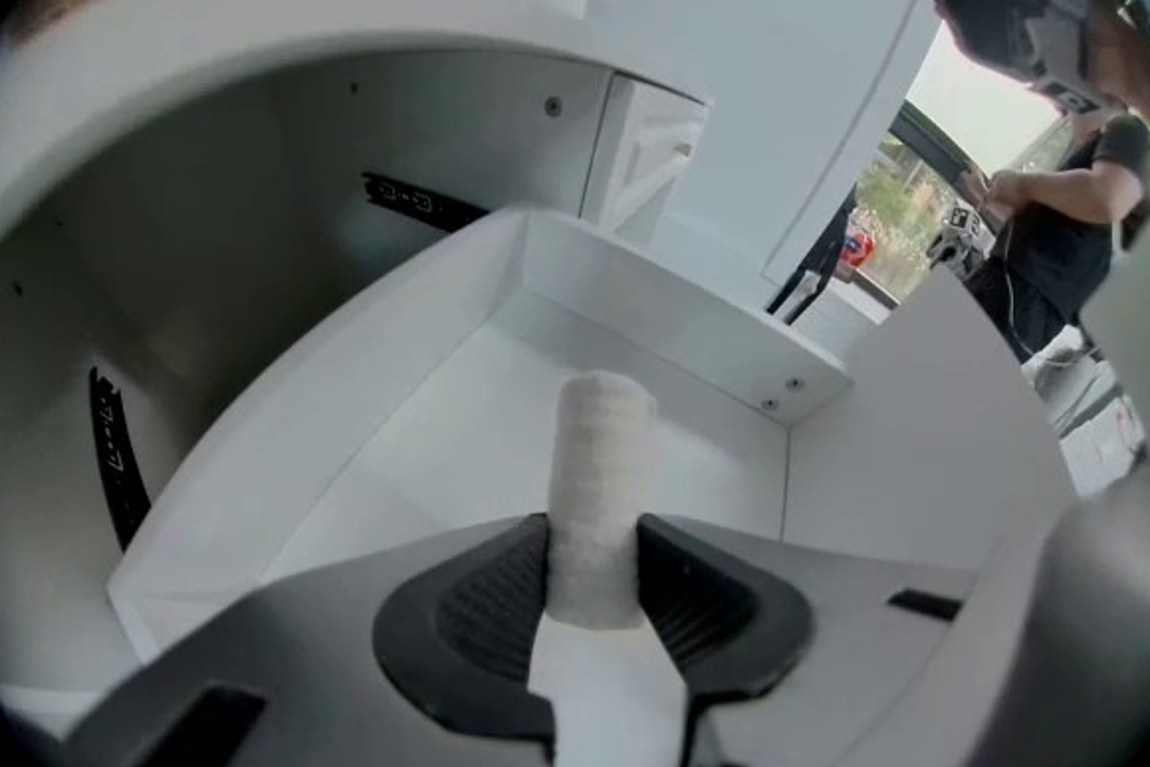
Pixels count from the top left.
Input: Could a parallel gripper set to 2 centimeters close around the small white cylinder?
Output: no
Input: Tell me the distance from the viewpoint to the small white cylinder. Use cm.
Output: 10.6 centimeters
